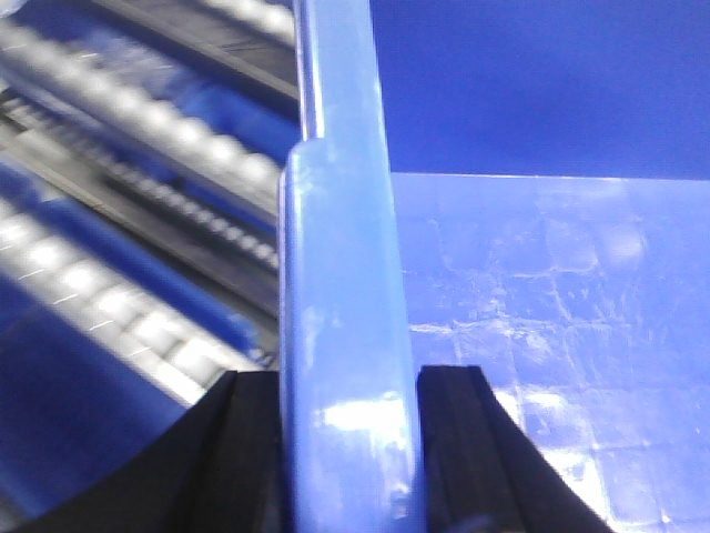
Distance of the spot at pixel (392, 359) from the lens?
The spot at pixel (392, 359) appears at a camera distance of 3.4 inches.
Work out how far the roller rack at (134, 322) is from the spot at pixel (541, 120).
Taking depth into account, the roller rack at (134, 322) and the spot at pixel (541, 120) are 11.6 inches apart.
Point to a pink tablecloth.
I don't see a pink tablecloth.
